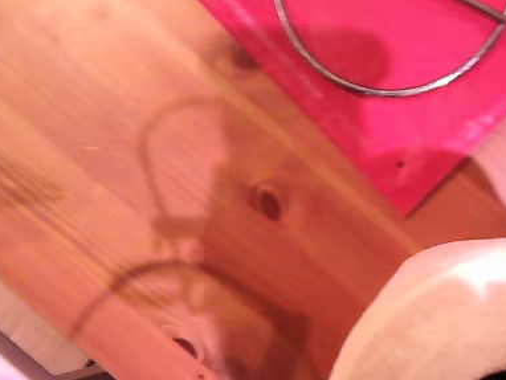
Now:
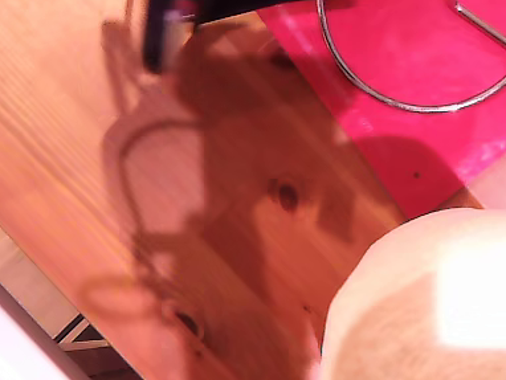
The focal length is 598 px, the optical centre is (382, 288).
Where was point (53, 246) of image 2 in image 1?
[42, 284]
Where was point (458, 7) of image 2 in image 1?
out of view
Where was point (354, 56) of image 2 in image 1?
[318, 45]
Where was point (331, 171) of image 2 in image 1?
[311, 171]
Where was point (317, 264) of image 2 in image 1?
[308, 270]
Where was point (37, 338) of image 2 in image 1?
[40, 378]
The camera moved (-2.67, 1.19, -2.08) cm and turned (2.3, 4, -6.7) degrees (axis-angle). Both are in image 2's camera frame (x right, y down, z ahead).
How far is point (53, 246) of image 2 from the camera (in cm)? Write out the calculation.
In image 1: (42, 284)
Lens distortion: small
With the camera's turn undone = (42, 284) rotated by (-2.3, -4, 6.7) degrees = (-14, 264)
Disparity in x = -14 - 53 = -67 px
Pixels from centre = -14 - 382 = -396 px
Depth = (focal length × move right - pixels from centre × move ahead) / disparity = (598 × (-2.67) - (-396) × (-2.08)) / (-67) = (-1596.66 - 823.68) / (-67) = -2420.34 / (-67) = 36.1 cm
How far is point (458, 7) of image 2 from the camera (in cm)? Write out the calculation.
In image 1: out of view, so can't triangulate
Depth ≈ 35.0 cm
